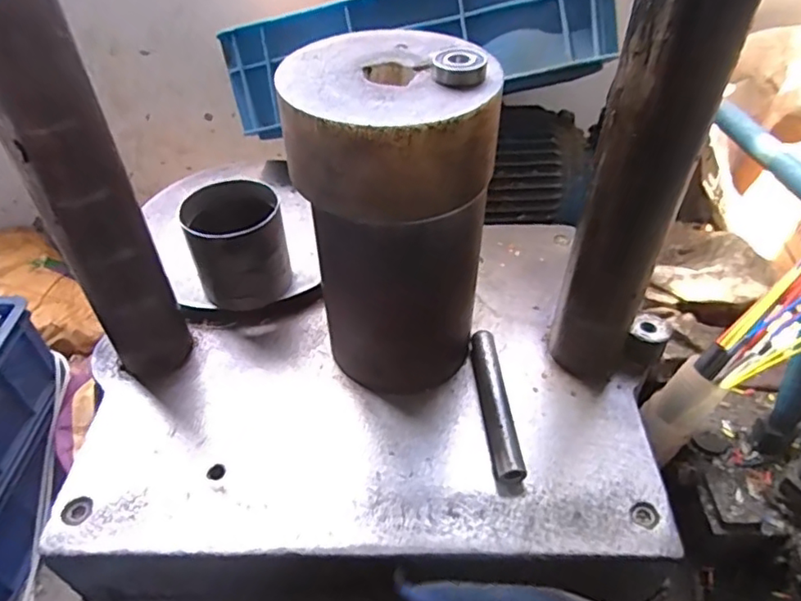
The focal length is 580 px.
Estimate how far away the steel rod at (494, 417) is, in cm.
48.6
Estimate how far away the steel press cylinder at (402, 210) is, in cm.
45.9
